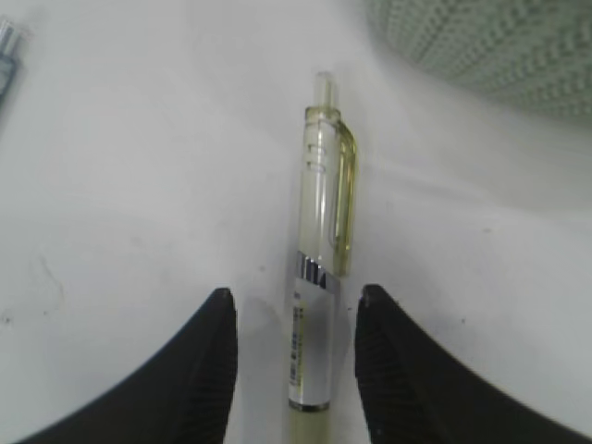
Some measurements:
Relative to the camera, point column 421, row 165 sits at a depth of 5.4 in.
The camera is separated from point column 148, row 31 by 5.6 in.
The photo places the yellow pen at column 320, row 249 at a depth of 5.0 in.
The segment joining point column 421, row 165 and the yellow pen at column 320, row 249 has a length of 1.6 in.
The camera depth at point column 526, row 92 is 4.5 in.
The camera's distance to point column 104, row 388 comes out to 5.3 in.
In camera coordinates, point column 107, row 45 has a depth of 5.6 in.
